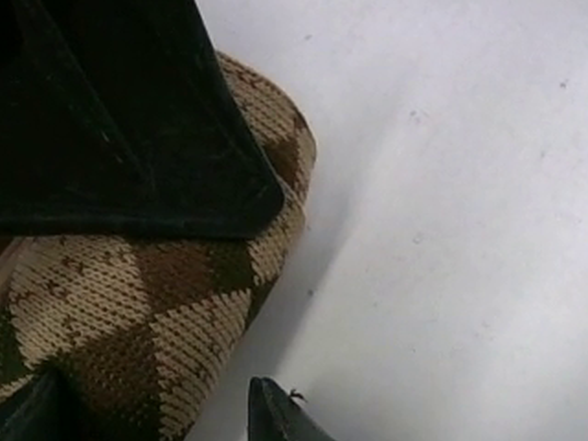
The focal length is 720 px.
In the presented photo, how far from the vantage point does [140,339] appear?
0.430ft

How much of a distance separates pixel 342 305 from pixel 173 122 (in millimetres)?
73

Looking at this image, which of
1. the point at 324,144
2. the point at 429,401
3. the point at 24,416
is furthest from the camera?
the point at 324,144

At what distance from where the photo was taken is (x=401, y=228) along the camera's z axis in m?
0.20

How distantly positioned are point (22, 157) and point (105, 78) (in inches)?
0.78

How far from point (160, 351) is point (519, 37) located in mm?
153

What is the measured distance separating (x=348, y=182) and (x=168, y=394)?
9.1 cm

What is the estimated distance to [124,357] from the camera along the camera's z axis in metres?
0.13

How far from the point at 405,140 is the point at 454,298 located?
0.05m

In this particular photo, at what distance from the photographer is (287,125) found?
0.16 m

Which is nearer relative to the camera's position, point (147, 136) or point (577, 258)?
point (147, 136)

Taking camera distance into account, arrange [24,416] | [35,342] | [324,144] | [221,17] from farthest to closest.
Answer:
[221,17], [324,144], [35,342], [24,416]

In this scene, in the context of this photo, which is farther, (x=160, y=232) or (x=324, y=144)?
(x=324, y=144)

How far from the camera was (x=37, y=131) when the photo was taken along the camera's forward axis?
0.12 metres

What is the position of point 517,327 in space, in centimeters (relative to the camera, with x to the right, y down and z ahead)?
(5.4, 2.7, 18.3)

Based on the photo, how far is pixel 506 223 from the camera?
0.20 m

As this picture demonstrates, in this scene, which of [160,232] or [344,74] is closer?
[160,232]

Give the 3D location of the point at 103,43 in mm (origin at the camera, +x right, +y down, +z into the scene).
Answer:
(-32, -30, 122)

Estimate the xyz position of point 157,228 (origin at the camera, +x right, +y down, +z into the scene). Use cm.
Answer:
(-2.6, 0.2, 13.7)

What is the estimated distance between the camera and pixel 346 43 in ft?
0.75

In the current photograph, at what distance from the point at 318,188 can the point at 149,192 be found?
75 mm

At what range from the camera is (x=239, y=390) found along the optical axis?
0.17 meters

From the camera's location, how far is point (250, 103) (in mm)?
156
